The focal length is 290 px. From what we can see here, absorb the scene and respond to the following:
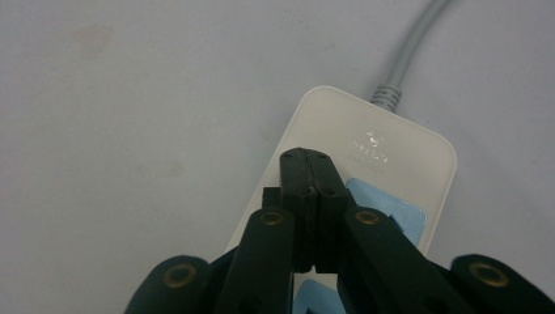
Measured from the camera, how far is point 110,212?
5.38 inches

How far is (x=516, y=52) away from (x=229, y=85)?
6.07 inches

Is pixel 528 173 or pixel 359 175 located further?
pixel 528 173

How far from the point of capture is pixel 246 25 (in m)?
0.155

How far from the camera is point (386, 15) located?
156 millimetres

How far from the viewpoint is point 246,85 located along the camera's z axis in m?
0.149

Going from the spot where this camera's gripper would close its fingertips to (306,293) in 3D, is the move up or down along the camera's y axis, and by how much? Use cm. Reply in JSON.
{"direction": "down", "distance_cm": 4.3}

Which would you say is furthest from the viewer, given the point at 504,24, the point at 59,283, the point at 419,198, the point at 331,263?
the point at 504,24

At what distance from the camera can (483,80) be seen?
149 mm

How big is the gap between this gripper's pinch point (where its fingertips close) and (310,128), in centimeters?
1.9

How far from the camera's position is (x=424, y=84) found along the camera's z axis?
0.487ft

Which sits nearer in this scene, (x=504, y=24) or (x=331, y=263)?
(x=331, y=263)

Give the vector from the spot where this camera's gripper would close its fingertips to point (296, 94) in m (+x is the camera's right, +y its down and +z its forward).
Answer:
(0.001, -0.039, 0.035)

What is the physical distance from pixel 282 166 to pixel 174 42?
110mm

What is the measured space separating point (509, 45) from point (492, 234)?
0.102 metres

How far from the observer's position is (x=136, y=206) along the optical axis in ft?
0.450

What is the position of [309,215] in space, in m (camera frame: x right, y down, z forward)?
(0.009, 0.016, 0.076)

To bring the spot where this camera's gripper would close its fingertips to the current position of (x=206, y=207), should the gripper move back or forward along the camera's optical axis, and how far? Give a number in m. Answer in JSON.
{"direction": "forward", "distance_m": 0.025}

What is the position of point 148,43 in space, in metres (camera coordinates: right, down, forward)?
(-0.070, -0.061, 0.153)

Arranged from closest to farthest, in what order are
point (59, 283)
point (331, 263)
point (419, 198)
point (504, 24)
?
point (331, 263), point (419, 198), point (59, 283), point (504, 24)

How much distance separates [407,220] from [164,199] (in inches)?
4.28

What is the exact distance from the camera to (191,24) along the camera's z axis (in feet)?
0.510

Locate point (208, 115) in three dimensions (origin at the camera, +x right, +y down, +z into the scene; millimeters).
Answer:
(-35, -21, 146)

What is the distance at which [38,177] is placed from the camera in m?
0.140

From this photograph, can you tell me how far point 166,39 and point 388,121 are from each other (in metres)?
0.122

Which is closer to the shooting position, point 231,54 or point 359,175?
point 359,175

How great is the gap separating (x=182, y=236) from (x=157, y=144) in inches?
1.86
